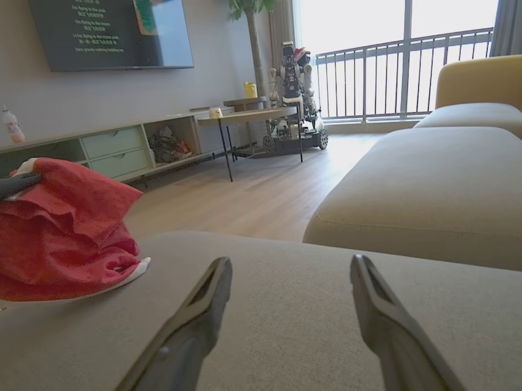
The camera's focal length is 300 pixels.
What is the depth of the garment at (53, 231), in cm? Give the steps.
Physical size ~ 16.8 cm
Edge pixels: (45, 157), (61, 299)
Apparent size = sqrt((61 - 45)**2 + (299 - 157)**2) = 143 px
Depth = focal length * physical size / apparent size = 300 * 16.8 / 143 = 35.2 cm
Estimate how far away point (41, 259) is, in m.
0.315
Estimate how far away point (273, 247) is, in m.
0.435
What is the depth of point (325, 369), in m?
0.225
